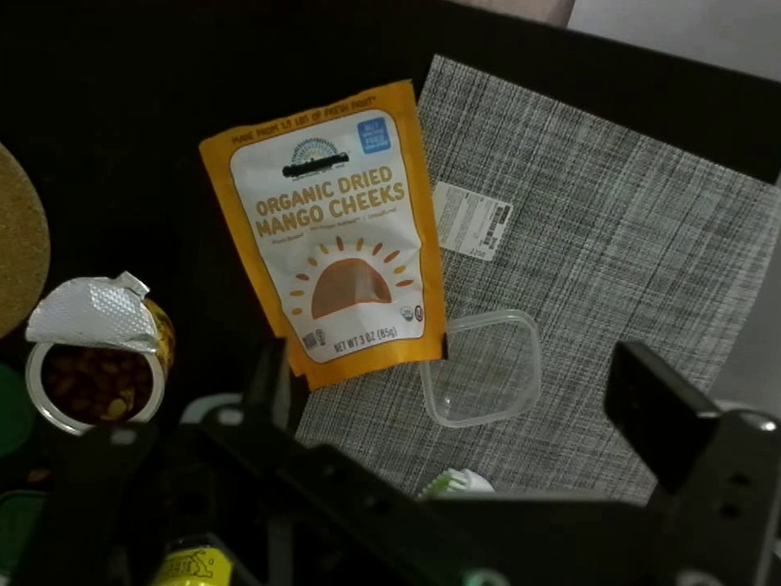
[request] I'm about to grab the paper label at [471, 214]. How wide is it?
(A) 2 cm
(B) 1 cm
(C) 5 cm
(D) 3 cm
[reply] C
